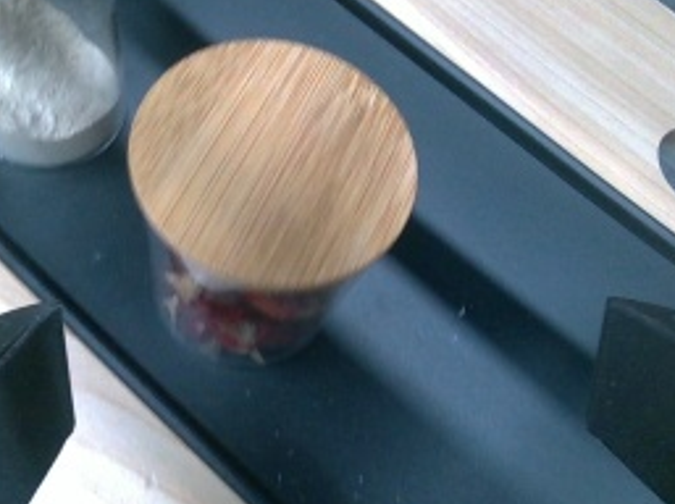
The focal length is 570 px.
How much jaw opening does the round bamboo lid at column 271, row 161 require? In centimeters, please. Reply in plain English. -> The breadth of the round bamboo lid at column 271, row 161 is about 6.7 centimeters.
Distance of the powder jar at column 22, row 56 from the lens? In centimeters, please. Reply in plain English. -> The camera is separated from the powder jar at column 22, row 56 by 16.6 centimeters.
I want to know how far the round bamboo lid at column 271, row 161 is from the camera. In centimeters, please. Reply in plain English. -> The distance between the lens and the round bamboo lid at column 271, row 161 is 13.3 centimeters.
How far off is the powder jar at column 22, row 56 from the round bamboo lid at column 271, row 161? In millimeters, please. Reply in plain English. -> Measured point to point, the round bamboo lid at column 271, row 161 and the powder jar at column 22, row 56 are 89 millimeters apart.
